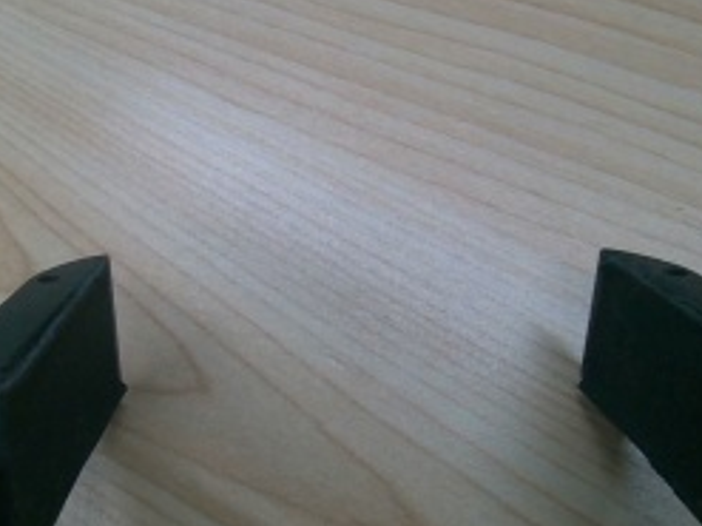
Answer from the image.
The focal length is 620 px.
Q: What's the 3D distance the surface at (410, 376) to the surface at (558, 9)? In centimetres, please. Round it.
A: 10 cm
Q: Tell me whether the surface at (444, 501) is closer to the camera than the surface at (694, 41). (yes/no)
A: yes
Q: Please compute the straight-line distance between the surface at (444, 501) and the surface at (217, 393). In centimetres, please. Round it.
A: 4 cm
